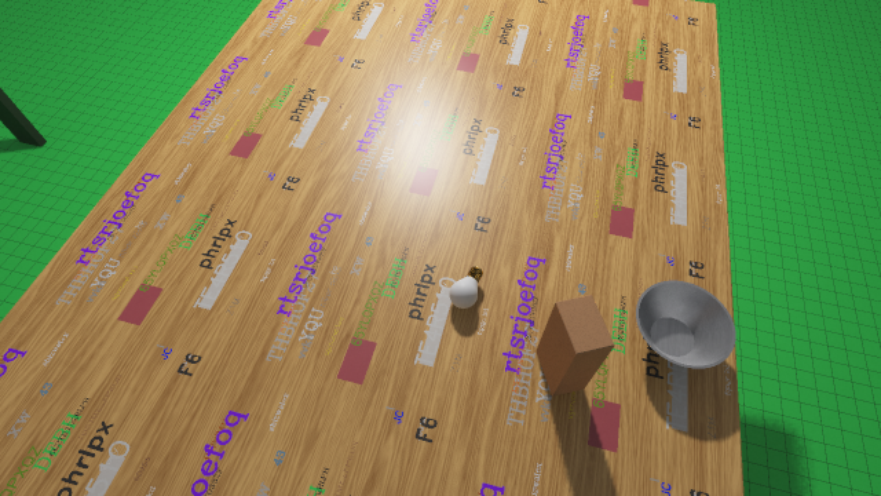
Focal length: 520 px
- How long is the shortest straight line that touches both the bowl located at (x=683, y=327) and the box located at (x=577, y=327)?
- around 2.6 inches
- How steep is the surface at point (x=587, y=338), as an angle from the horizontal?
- around 0°
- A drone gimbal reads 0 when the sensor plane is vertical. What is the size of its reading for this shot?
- around 56°
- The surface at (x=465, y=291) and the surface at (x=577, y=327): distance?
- around 6.2 inches
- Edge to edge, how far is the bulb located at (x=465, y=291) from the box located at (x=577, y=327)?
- around 3.5 inches
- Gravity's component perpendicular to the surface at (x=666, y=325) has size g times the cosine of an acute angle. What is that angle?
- around 1°
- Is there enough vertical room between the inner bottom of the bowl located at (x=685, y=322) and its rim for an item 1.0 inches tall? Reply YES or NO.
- YES
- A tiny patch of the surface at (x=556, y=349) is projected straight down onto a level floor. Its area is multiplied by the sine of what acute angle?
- around 0°
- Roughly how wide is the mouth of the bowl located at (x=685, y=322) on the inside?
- around 3.9 inches
